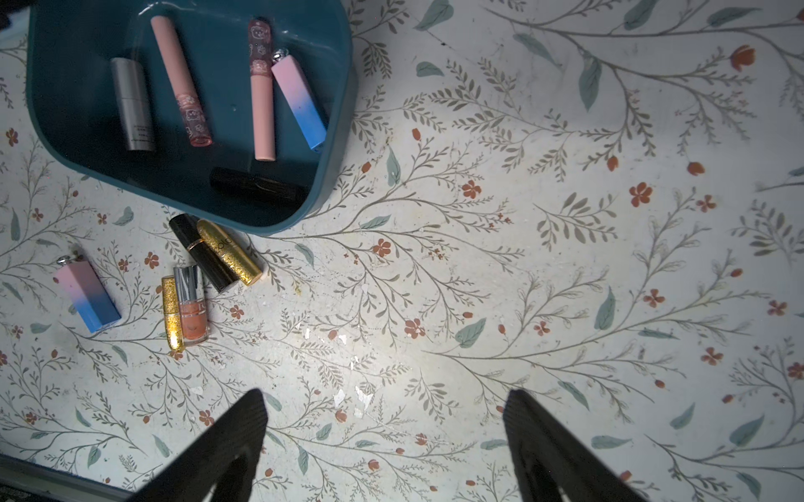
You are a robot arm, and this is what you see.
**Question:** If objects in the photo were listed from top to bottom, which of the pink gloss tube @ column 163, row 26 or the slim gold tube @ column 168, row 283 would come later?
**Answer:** The slim gold tube.

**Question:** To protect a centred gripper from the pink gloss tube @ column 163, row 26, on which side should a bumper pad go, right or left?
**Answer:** Left.

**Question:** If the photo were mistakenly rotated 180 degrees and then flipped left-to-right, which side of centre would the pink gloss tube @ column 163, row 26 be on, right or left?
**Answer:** Left.

